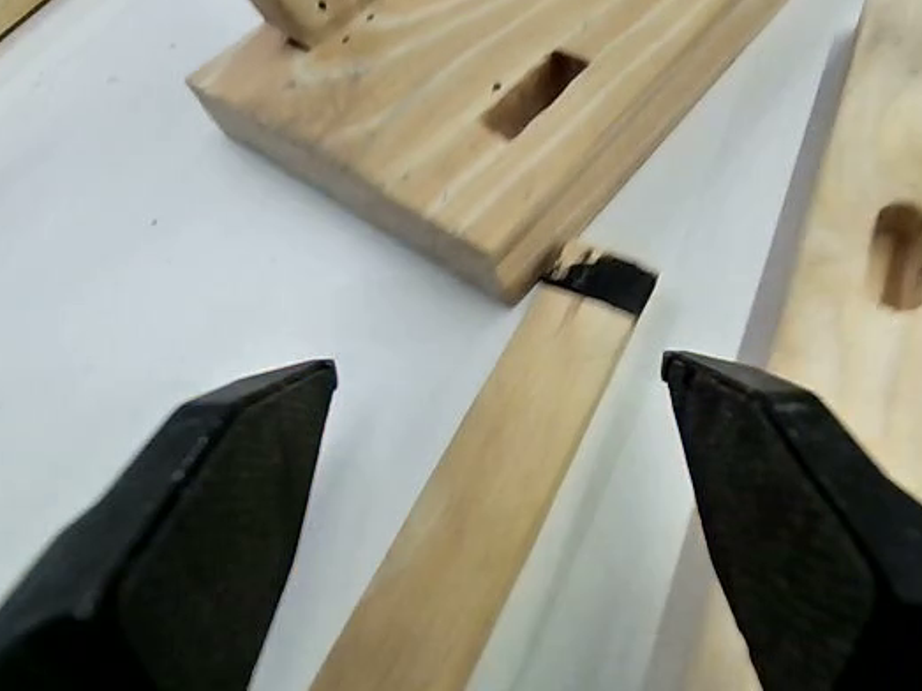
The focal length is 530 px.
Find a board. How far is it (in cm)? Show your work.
Position in the image: (415, 633)
Edges: (441, 458), (544, 516)
Size in the image = √((544 - 441)² + (516 - 458)²) = 118 px
Real size ≈ 2.3 cm
Depth = focal length · real size / size in the image = 530 · 2.3 / 118 = 10.3 cm
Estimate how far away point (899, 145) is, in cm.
12.6
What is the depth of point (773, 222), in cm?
14.0
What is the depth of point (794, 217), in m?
0.14
